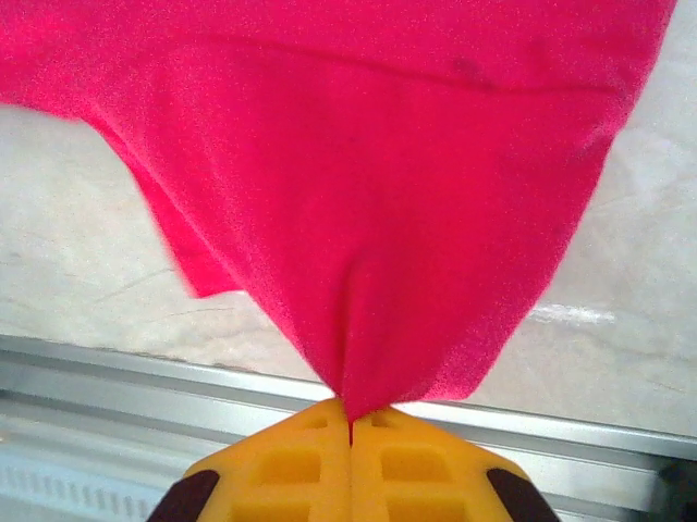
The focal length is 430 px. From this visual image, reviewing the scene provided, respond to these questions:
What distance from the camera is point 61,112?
0.666 feet

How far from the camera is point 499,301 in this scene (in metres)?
0.166

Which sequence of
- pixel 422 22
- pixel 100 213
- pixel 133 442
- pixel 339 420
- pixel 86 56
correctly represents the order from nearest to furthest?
pixel 339 420, pixel 422 22, pixel 86 56, pixel 100 213, pixel 133 442

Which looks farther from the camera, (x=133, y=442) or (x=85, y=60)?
(x=133, y=442)

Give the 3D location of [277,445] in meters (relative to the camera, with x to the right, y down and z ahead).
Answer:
(-0.011, 0.031, 0.072)

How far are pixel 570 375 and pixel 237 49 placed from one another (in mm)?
190

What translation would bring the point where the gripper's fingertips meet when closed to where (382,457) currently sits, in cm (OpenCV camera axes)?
(0.5, -0.3, -2.3)

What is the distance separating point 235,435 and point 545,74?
22.3cm

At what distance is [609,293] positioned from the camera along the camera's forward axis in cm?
16.6

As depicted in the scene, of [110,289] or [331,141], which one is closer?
[331,141]

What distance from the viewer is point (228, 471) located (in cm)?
6.4

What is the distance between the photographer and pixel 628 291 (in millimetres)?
164

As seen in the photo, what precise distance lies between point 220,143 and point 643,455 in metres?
0.220

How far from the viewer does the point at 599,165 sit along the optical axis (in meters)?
0.154

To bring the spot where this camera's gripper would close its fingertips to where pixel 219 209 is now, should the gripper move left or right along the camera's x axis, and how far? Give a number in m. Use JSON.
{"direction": "left", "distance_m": 0.053}

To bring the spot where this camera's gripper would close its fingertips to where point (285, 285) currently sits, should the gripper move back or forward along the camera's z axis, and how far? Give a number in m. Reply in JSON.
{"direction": "forward", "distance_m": 0.075}

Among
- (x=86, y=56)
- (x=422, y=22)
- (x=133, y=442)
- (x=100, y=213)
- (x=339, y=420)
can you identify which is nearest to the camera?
(x=339, y=420)

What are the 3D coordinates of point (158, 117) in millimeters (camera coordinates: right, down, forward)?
(-78, -61, 179)

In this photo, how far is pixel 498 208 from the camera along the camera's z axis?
158mm

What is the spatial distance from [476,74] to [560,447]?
0.160 m

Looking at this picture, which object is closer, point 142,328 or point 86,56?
point 86,56

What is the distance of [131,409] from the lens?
249 millimetres

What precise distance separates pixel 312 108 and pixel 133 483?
0.251 m

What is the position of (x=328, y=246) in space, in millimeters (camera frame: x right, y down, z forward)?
(-6, -6, 167)

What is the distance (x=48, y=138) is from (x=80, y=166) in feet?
0.073

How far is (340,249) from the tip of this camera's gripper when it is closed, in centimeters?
8.3

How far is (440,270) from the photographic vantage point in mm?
163
